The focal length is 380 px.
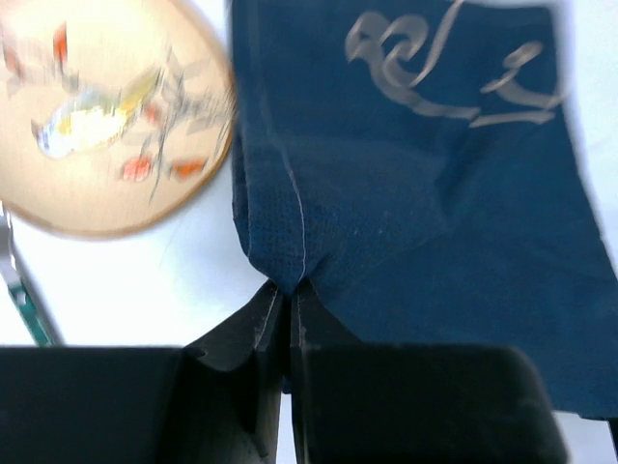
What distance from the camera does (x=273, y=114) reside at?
30.3 centimetres

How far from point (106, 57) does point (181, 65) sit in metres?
0.055

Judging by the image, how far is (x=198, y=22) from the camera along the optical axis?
0.300 m

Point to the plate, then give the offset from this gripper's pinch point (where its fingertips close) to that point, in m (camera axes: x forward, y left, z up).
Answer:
(116, 116), offset (0.146, 0.144, 0.113)

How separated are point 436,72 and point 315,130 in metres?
0.126

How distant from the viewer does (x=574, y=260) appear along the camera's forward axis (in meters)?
0.346

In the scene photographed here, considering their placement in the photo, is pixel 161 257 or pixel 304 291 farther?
pixel 161 257

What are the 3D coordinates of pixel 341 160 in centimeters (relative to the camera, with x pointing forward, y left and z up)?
(29.4, -2.8, 6.0)

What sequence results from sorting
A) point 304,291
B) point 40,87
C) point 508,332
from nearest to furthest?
point 304,291, point 40,87, point 508,332

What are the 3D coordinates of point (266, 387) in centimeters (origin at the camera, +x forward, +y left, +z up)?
(6.3, 0.7, -2.5)

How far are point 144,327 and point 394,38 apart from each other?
0.328m

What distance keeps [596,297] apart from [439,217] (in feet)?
0.538

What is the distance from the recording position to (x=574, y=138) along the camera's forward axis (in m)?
0.365

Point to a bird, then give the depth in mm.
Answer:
(97, 125), 294 mm

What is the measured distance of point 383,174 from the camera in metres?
0.305

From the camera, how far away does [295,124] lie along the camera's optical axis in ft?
1.000

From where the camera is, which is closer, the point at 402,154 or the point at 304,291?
the point at 304,291

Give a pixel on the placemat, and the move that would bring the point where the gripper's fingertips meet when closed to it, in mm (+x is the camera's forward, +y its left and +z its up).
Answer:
(415,194), offset (163, -97, 53)

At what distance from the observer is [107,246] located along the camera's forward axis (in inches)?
12.09

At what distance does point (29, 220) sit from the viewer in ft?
0.962
